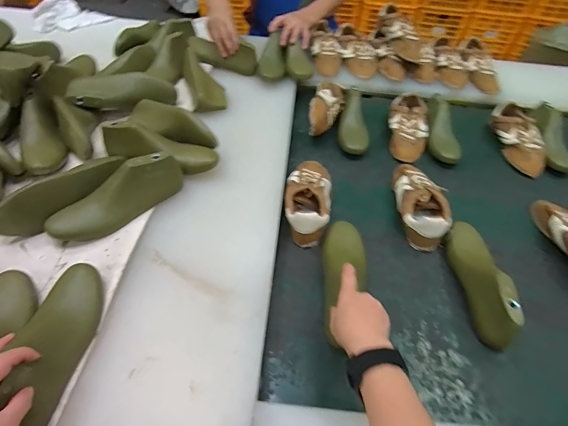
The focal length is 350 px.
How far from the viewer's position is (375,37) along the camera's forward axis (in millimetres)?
1096

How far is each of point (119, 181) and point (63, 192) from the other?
0.094 m

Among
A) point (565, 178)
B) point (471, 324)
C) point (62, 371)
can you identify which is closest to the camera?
point (62, 371)

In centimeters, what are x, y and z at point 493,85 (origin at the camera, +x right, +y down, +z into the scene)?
(58.7, -35.8, 98.5)

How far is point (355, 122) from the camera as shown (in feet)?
2.886

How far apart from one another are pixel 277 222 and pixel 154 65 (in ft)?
1.853

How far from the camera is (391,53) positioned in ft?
3.335

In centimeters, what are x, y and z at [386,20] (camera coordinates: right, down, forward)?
(30.3, -56.9, 104.1)

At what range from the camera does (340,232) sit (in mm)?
634

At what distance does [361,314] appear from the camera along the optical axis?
43.4cm

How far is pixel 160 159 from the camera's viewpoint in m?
0.617

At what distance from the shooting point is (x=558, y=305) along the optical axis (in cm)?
58.1

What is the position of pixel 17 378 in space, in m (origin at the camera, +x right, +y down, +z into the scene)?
(-0.294, 0.183, 0.389)

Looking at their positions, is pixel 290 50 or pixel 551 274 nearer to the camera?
pixel 551 274

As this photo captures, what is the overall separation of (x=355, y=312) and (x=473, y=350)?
0.253 m

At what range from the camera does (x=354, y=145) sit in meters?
0.838

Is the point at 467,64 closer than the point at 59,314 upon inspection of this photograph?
No

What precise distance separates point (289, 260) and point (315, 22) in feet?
2.653

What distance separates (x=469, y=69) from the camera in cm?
101.9

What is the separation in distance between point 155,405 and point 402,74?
0.982 meters

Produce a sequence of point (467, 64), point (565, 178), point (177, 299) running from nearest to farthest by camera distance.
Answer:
point (177, 299) → point (565, 178) → point (467, 64)

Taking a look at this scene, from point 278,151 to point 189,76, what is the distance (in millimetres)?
302

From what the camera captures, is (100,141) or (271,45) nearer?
(100,141)
